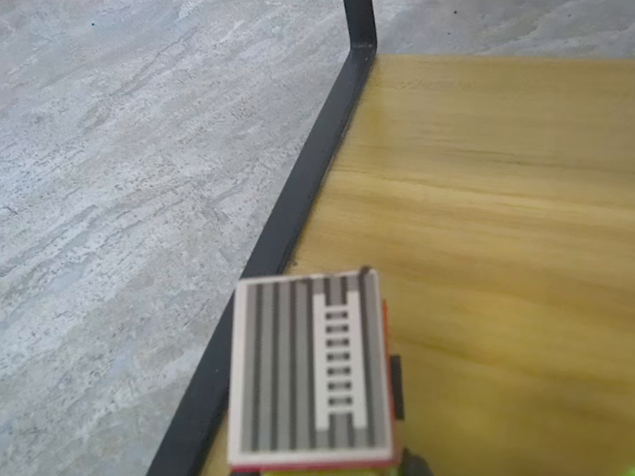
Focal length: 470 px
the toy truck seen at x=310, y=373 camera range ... 7.8 cm
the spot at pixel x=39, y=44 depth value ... 32.7 cm
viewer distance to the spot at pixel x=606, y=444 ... 10.3 cm
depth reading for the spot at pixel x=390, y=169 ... 16.8 cm
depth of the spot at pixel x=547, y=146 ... 15.9 cm
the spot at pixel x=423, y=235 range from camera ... 14.8 cm
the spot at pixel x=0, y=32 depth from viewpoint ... 35.6 cm
